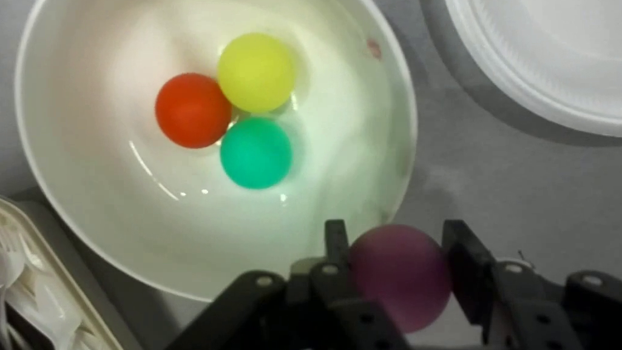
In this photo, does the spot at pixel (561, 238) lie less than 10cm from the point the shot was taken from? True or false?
false
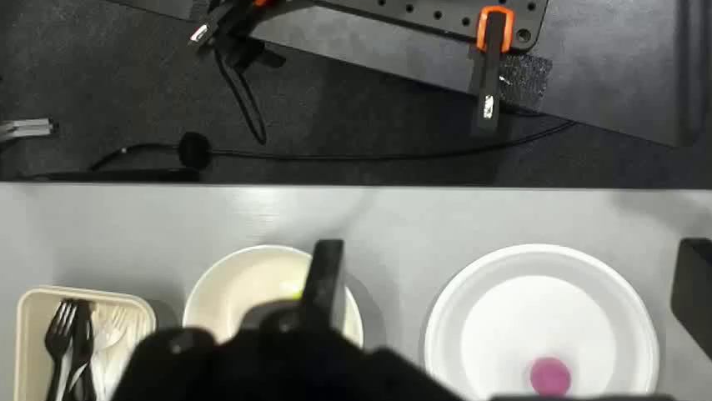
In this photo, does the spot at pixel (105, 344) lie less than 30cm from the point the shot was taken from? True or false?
false
